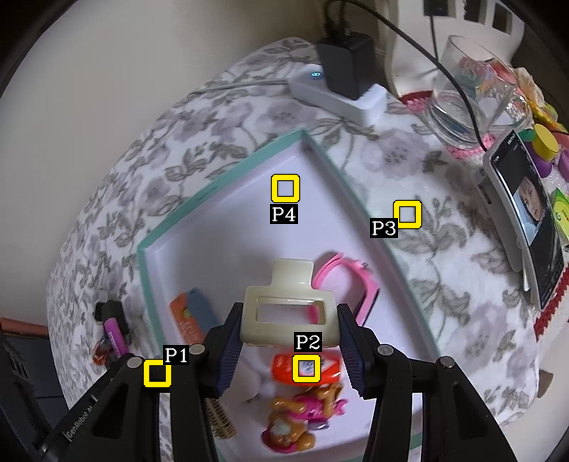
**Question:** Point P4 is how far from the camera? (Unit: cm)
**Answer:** 20 cm

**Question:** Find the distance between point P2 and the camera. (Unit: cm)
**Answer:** 14 cm

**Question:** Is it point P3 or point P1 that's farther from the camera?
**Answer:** point P3

